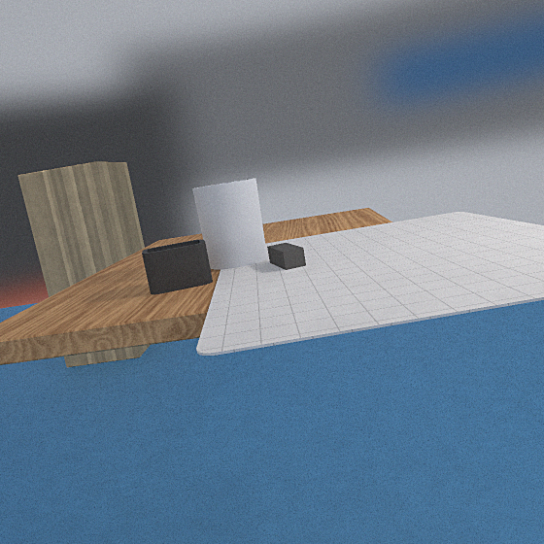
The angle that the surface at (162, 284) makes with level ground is 90°.
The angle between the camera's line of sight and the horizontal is 11°.
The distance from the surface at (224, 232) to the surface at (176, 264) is 10 centimeters.
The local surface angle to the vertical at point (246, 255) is 1°.
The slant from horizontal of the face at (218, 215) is 89°.
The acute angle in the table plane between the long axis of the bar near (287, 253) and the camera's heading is 15°.
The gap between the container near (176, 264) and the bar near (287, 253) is 9 centimeters.
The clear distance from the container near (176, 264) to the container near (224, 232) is 3 centimeters.
